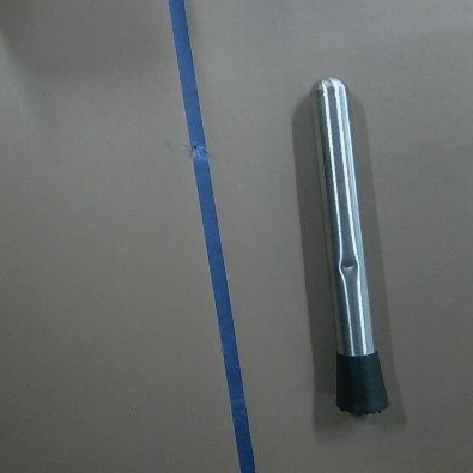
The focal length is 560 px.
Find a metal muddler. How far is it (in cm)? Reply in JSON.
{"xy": [362, 394], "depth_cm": 34.1}
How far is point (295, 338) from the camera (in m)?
0.36
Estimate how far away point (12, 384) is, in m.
0.36
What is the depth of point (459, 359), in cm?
36.5
